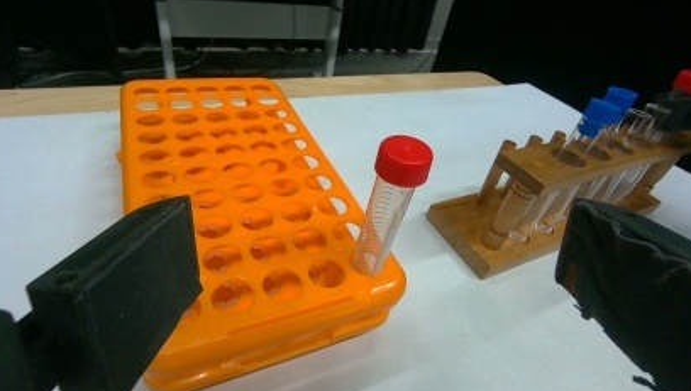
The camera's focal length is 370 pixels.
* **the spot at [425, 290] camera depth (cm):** 24.3
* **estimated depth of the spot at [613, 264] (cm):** 7.1
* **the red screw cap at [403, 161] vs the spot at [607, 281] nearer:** spot at [607, 281]
